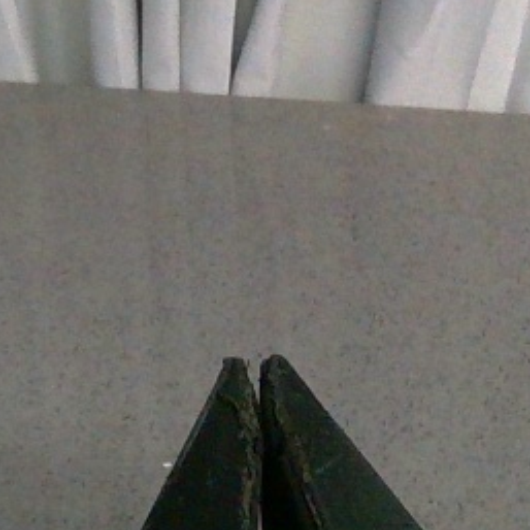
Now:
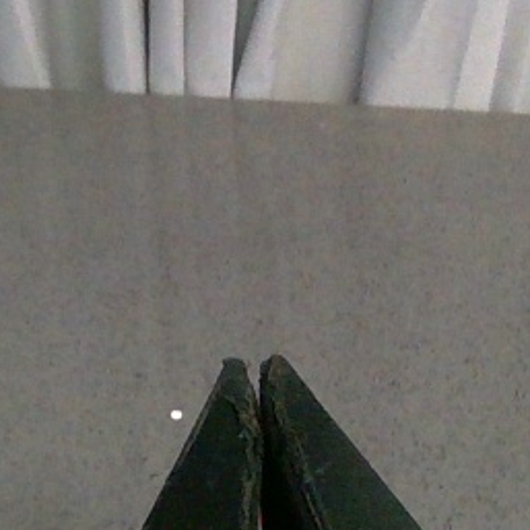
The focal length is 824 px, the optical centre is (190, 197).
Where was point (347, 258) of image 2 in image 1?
[354, 279]
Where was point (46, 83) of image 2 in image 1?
[32, 77]
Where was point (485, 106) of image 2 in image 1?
[501, 107]
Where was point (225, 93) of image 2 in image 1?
[223, 90]
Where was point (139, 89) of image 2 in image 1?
[131, 85]
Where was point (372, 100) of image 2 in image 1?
[380, 98]
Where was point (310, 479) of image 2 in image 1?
on the gripper
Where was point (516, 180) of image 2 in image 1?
out of view
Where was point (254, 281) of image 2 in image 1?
[254, 304]
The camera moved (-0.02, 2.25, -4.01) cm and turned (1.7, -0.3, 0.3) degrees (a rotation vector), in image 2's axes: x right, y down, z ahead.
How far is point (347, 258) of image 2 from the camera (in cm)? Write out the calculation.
Match in image 1: (354, 279)
Lens distortion: small
With the camera's turn undone = (354, 279) rotated by (-1.7, 0.3, -0.3) degrees = (360, 303)
Disparity in y = 303 − 258 = 45 px
Pixels from centre = 303 − 197 = 106 px
Depth = (focal length × move down − pixels from centre × move ahead) ÷ disparity = (824 × 2.25 − 106 × (-4.01)) ÷ 45 = (1854 − (-425.06)) ÷ 45 = 2279.06 ÷ 45 = 50.6 cm
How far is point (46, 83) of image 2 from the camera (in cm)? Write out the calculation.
Match in image 1: (32, 77)
Lens distortion: small
With the camera's turn undone = (32, 77) rotated by (-1.7, 0.3, -0.3) degrees = (37, 103)
Disparity in y = 103 − 83 = 20 px
Pixels from centre = 103 − 197 = -94 px
Depth = (focal length × move down − pixels from centre × move ahead) ÷ disparity = (824 × 2.25 − (-94) × (-4.01)) ÷ 20 = (1854 − 376.94) ÷ 20 = 1477.06 ÷ 20 = 73.9 cm
